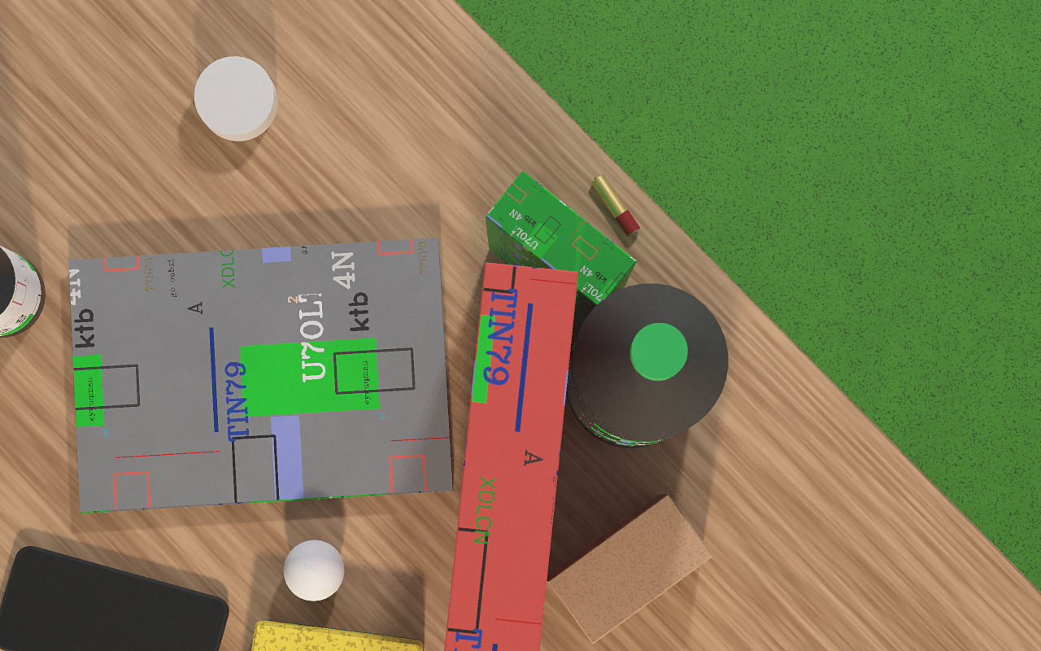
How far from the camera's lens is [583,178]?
1.517 m

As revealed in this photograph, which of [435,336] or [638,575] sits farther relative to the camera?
[435,336]

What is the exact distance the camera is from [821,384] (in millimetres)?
1506

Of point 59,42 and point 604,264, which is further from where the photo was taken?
point 59,42

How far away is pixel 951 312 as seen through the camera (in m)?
2.301

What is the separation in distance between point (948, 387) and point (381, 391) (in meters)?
0.961

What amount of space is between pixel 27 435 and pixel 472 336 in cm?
30.5

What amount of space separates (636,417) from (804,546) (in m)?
0.290

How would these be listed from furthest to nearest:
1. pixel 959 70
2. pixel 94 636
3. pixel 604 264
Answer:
pixel 959 70, pixel 94 636, pixel 604 264

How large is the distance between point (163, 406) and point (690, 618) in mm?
377

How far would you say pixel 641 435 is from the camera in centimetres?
127.0

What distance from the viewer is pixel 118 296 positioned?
1.498m

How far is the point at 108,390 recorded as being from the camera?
4.899 ft

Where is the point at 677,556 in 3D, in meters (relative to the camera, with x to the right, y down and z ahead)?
(0.098, 0.144, 1.405)

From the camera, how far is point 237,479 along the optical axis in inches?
58.60

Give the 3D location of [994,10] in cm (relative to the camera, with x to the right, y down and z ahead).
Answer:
(49.0, -32.6, 232.6)

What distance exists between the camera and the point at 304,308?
1.498 metres
